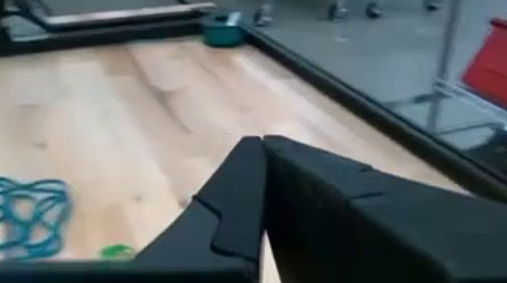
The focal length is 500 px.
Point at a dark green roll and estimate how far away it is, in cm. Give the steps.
Position in the image: (220, 25)
Endpoints: (203, 30), (242, 30)
Span in the image = 242 − 203 = 39 px
Actual span ≈ 5.7 cm
Depth = focal length × actual span ÷ span in the image = 500 × 5.7 ÷ 39 = 73.1 cm
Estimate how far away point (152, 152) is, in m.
0.466
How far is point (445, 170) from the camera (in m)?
0.435
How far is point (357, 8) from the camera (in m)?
3.639
